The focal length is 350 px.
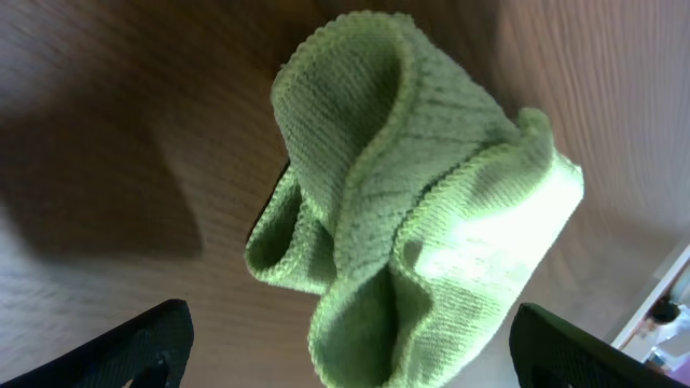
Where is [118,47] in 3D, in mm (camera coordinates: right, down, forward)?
(-50, -32, 76)

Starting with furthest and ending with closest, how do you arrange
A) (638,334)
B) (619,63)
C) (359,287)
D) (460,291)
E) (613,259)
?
(638,334)
(613,259)
(619,63)
(460,291)
(359,287)

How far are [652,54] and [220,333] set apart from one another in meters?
0.307

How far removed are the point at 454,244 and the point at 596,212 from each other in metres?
0.286

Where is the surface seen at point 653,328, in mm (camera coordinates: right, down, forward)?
(936, 409, 1059)

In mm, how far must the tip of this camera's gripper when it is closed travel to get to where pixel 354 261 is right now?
16

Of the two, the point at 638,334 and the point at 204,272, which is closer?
the point at 204,272

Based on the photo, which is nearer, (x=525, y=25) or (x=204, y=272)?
(x=204, y=272)

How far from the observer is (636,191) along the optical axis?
373mm

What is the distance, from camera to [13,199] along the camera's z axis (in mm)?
79

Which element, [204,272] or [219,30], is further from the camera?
[204,272]

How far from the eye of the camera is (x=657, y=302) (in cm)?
102.1

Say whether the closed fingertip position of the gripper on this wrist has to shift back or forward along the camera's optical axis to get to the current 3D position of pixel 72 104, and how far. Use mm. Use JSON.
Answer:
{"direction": "back", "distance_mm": 19}

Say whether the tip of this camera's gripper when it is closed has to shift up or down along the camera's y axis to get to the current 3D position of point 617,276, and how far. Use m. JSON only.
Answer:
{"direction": "down", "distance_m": 0.098}

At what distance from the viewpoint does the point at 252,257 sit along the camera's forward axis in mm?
116

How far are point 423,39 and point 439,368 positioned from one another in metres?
0.119

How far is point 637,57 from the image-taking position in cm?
22.1

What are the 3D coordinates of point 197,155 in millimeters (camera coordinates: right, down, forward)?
(-42, -11, 97)

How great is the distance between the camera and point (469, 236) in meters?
0.127

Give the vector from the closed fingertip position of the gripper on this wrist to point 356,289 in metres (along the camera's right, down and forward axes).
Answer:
(0.004, -0.006, 0.006)

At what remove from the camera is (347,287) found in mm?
99

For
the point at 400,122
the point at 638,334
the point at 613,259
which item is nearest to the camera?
the point at 400,122

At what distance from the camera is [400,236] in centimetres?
10.5

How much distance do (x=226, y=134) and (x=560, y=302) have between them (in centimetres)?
46.0

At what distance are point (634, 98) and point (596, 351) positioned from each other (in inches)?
10.36

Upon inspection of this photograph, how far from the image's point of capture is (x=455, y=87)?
8.2 centimetres
